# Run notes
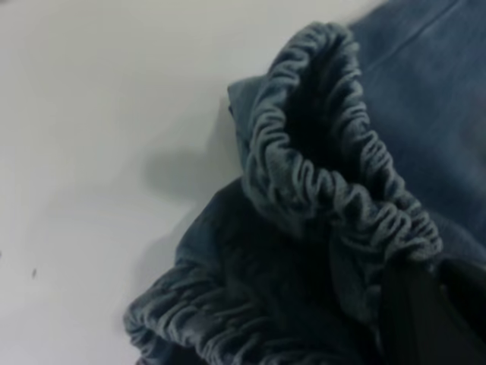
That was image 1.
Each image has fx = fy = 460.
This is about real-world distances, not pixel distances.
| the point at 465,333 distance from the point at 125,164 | 32.4 centimeters. |
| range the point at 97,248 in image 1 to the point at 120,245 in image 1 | 1.9 centimeters. |
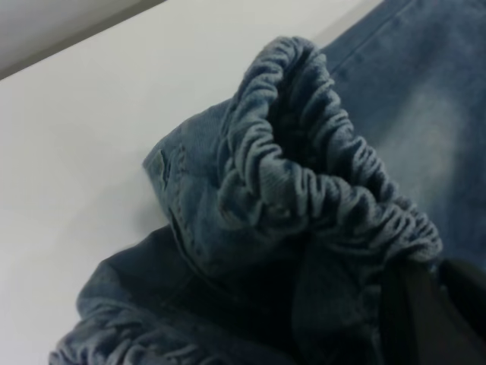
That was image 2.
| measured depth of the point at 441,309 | 10.1 centimeters. |
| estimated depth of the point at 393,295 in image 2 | 10.8 centimeters. |
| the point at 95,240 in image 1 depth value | 37.3 centimeters. |
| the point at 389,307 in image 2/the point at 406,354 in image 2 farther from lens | The point at 389,307 in image 2. |
